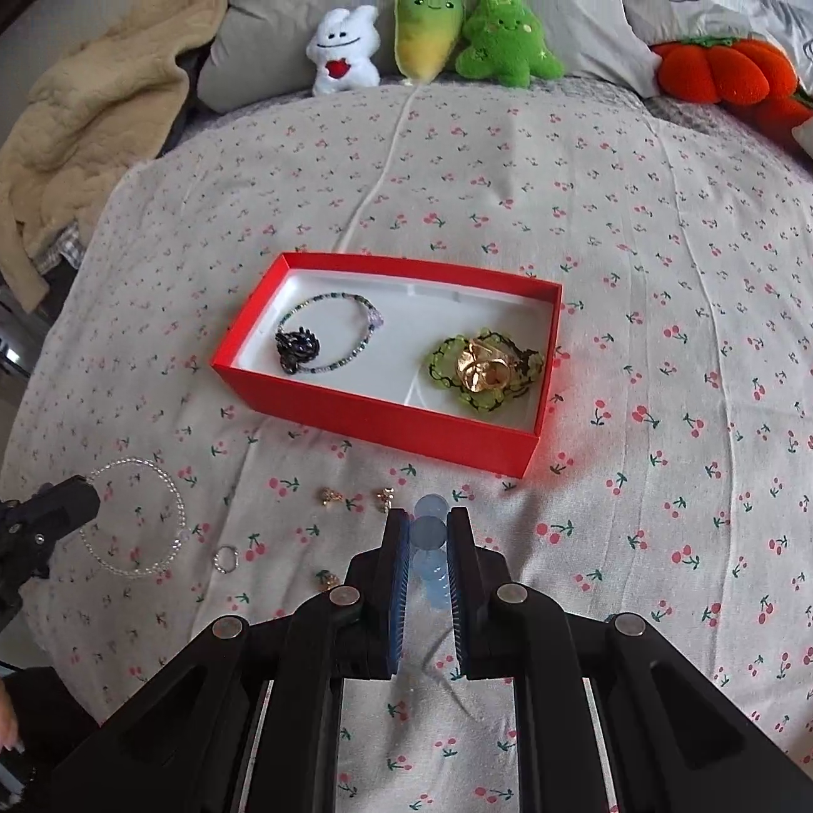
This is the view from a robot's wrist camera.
Estimate the red box's real width, not how big it looks in the image. Report lengths in mm. Tell me briefly.
Measured across, the red box comes to 107 mm.
